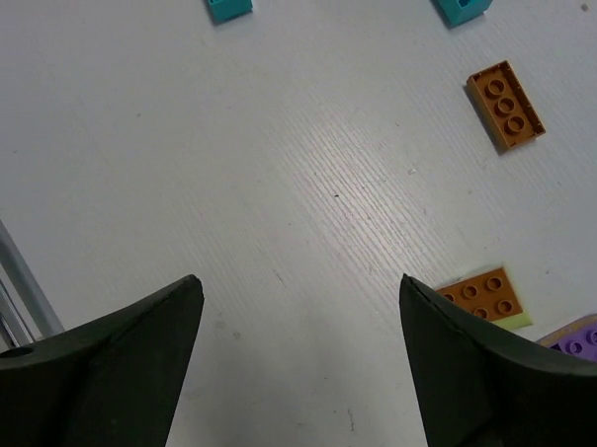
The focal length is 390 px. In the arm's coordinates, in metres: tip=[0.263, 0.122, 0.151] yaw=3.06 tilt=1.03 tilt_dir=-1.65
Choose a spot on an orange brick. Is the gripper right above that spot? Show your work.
Orange brick: at (497, 93)
Where the gripper would land: (308, 292)
Error right in the picture: about 0.145 m
Error up in the picture: about 0.153 m
Picture right, in the arm's axes = (cos(yaw), sin(yaw)) = (cos(3.06), sin(3.06)) = (-0.997, 0.082)
Picture up, in the arm's axes = (-sin(yaw), cos(yaw)) = (-0.082, -0.997)
Move = error right * picture right + error up * picture up = 0.145 * (-0.997, 0.082) + 0.153 * (-0.082, -0.997) = (-0.157, -0.141) m
New position = tip + move = (0.263, 0.122) + (-0.157, -0.141) = (0.106, -0.019) m
Distance to move = sqrt((-0.157)^2 + (-0.141)^2) = 0.211 m
Lined up (within 0.02 m)? 0.211 >= 0.02, so no
